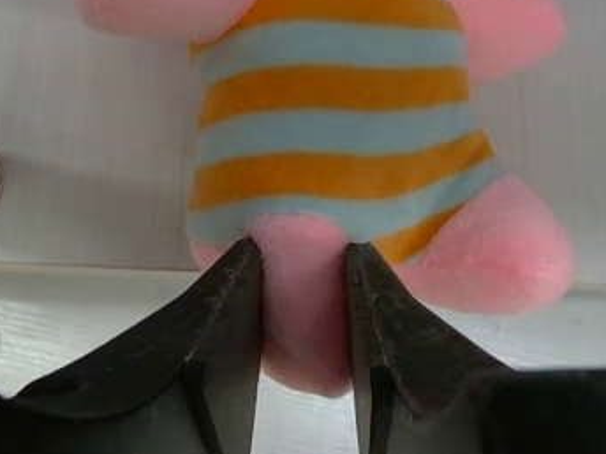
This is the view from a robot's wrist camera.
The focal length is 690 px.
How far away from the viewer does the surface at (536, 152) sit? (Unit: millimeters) Close to 232 mm.
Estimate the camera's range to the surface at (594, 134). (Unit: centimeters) I'd say 24.1 cm.
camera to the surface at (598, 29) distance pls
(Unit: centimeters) Close to 25.1 cm.
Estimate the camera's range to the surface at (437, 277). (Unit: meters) It's 0.155 m away.
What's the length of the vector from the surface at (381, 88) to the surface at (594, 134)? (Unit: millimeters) Just about 128 mm.
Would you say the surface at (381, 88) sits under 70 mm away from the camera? no
